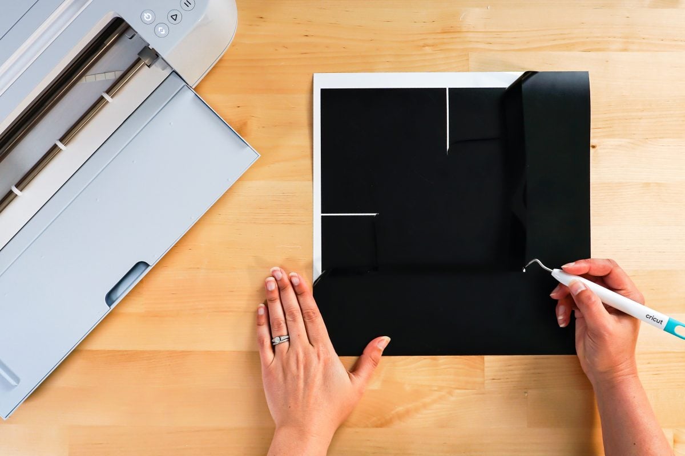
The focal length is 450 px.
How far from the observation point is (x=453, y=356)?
0.71m

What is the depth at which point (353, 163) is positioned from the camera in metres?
0.70

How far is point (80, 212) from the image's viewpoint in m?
0.65

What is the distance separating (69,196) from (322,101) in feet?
1.29

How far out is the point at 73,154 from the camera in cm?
61

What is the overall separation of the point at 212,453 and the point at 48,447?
0.25 metres

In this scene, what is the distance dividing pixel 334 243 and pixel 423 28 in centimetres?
36

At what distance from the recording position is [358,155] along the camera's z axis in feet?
2.31

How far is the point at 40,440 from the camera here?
698 mm

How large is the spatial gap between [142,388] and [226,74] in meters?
0.51

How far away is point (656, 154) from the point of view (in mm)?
705

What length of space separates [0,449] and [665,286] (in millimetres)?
1061

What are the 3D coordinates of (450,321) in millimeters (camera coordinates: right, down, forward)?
(168, 146, 705)

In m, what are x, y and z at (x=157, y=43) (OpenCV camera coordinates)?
(-0.23, -0.23, 0.55)

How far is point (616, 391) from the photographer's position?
2.20 feet

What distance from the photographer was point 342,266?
27.8 inches

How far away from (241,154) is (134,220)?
0.18 meters

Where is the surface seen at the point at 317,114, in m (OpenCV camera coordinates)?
(-0.04, -0.18, 0.70)
